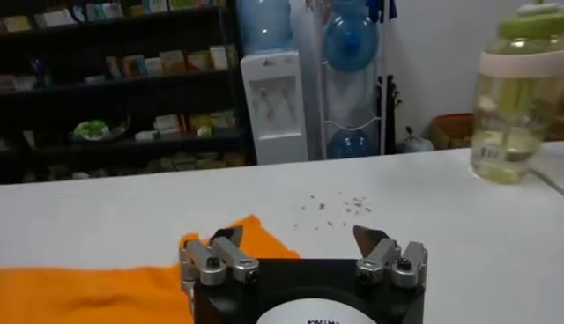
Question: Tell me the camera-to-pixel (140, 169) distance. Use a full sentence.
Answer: Pixel (140, 169) has a depth from the camera of 2.05 metres.

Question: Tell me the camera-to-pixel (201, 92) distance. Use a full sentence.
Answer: Pixel (201, 92) has a depth from the camera of 1.89 metres.

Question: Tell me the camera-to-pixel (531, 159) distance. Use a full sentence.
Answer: Pixel (531, 159) has a depth from the camera of 0.42 metres.

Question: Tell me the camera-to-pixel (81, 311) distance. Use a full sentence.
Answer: Pixel (81, 311) has a depth from the camera of 0.33 metres.

